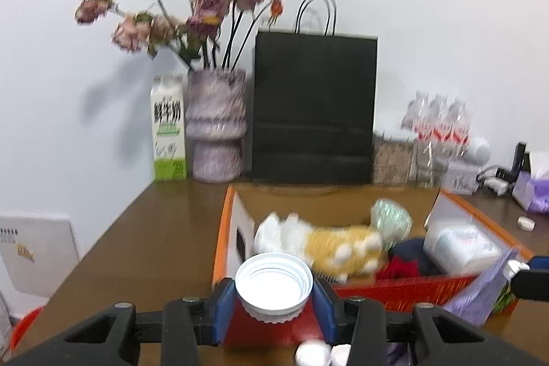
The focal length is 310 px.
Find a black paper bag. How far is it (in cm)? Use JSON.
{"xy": [313, 108], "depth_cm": 61.9}
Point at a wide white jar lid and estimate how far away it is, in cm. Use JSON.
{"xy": [274, 289], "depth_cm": 15.4}
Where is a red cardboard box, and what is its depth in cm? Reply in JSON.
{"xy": [403, 297], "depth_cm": 23.3}
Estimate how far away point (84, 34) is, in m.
0.622
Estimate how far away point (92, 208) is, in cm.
81.0
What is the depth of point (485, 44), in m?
0.641
